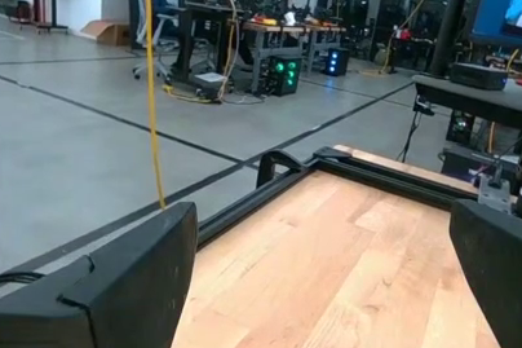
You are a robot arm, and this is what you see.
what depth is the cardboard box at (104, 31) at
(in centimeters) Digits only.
581.0
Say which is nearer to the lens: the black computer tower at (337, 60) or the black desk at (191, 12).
black desk
